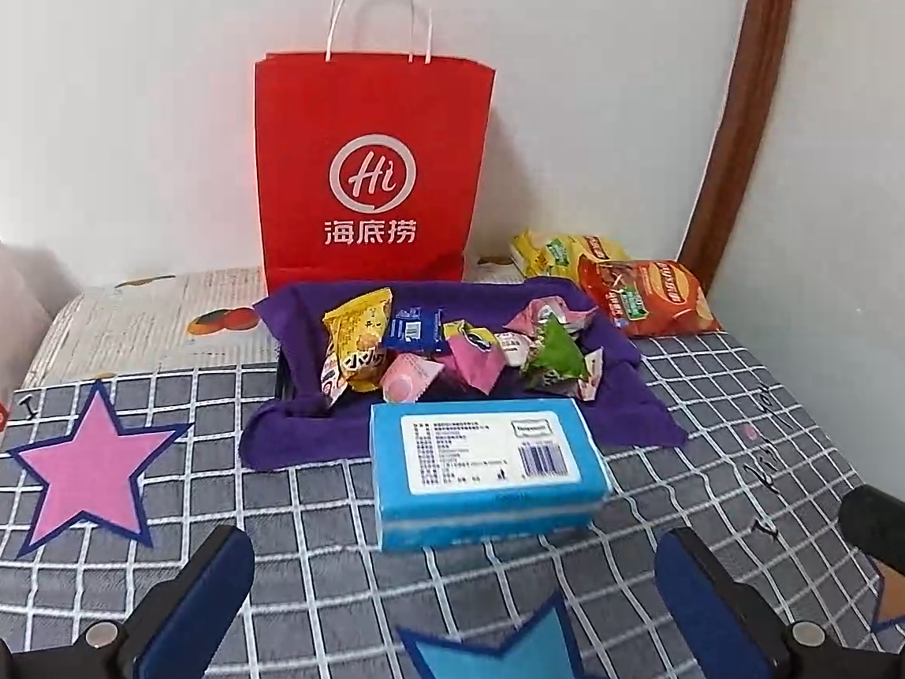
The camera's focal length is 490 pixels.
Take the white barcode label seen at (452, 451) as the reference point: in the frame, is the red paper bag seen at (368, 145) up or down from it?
Up.
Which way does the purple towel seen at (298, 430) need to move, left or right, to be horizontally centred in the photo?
Right.
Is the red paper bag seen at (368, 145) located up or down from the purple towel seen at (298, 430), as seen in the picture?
Up.
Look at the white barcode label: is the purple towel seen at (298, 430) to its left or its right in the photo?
Left.
